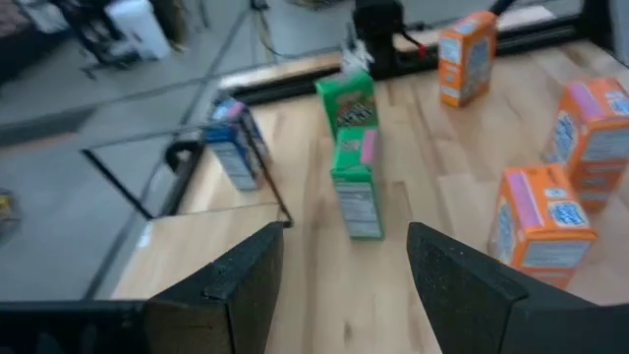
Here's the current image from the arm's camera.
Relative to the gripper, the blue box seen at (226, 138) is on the left.
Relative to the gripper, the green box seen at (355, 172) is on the right.
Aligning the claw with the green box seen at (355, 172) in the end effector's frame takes 3 centimetres right and 4 centimetres down.
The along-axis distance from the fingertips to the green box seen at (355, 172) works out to 20 centimetres.
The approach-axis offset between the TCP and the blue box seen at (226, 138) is 33 centimetres.
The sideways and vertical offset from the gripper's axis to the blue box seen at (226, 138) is 13 centimetres left and 4 centimetres down.
